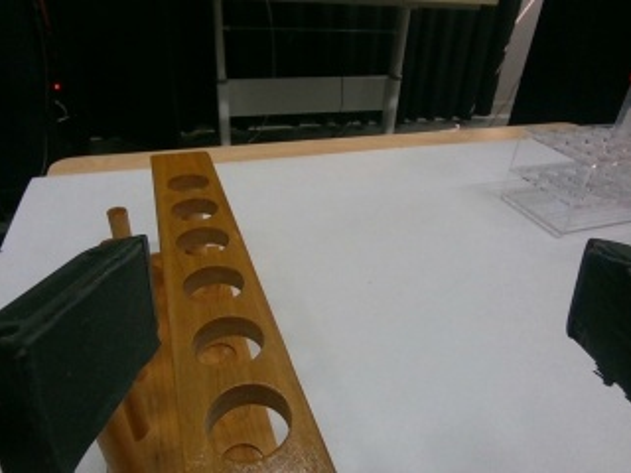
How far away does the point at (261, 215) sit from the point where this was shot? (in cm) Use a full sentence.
From where the picture was taken, the point at (261, 215) is about 37.4 cm away.
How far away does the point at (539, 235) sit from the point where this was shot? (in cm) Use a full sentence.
From where the picture was taken, the point at (539, 235) is about 37.2 cm away.
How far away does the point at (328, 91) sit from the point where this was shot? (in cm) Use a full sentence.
From where the picture was taken, the point at (328, 91) is about 189.0 cm away.
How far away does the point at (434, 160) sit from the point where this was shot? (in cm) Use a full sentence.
From where the picture was taken, the point at (434, 160) is about 50.3 cm away.
